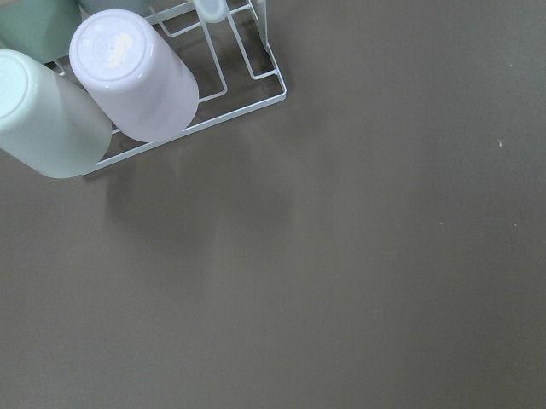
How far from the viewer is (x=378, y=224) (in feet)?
1.31

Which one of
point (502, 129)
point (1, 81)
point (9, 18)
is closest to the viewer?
point (1, 81)

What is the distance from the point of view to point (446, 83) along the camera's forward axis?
1.367 ft

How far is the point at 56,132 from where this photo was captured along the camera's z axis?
0.27m

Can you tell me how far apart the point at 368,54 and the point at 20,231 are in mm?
403

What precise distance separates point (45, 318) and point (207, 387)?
173 millimetres

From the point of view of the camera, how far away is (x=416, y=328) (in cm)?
38.7

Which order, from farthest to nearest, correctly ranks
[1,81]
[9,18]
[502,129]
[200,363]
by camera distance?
1. [502,129]
2. [200,363]
3. [9,18]
4. [1,81]

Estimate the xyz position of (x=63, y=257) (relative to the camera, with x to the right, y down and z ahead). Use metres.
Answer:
(-0.210, 0.051, 0.396)

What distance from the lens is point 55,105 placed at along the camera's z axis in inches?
10.43

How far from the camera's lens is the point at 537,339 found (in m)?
0.39

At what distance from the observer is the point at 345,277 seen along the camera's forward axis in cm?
39.3

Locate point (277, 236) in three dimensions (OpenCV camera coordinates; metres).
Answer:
(0.004, 0.030, 0.398)

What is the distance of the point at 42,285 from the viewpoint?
1.290 feet

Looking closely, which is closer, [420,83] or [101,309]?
[101,309]

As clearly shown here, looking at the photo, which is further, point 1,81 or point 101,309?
point 101,309

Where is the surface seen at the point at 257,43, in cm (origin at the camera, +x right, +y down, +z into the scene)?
(-1.7, -17.4, 42.0)

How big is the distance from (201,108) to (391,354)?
0.31 m

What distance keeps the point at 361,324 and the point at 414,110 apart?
0.739 feet

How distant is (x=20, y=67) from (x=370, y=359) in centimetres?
37.1

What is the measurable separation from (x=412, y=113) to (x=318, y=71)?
108 mm

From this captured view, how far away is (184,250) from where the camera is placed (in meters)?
0.40

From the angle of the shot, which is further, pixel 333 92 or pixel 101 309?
pixel 333 92
